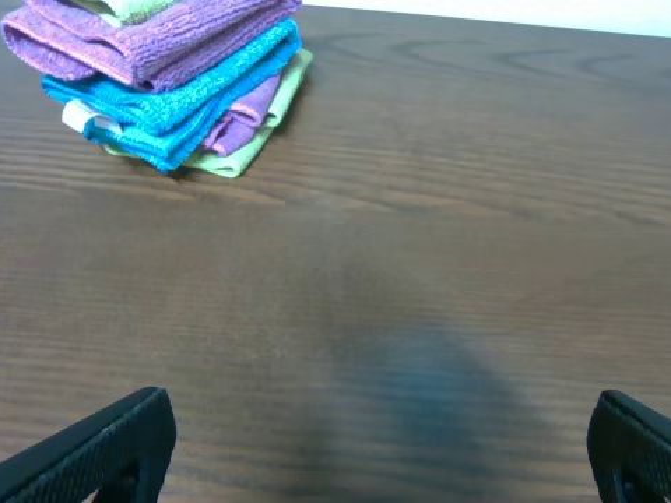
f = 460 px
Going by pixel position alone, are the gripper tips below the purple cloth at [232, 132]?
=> Yes.
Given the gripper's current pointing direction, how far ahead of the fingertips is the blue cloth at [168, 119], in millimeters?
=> 207 millimeters.
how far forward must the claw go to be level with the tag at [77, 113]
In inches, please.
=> 7.6 inches.
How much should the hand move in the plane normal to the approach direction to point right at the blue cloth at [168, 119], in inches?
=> Left 4.9 inches / up 1.0 inches.
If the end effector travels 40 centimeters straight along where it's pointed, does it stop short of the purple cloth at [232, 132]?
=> No.
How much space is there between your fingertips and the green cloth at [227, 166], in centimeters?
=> 26.4 centimeters.
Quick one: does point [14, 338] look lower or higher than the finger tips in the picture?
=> Higher.
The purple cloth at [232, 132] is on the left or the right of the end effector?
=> Left.
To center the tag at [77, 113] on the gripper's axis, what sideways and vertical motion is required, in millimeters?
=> Left 170 millimeters / up 31 millimeters.
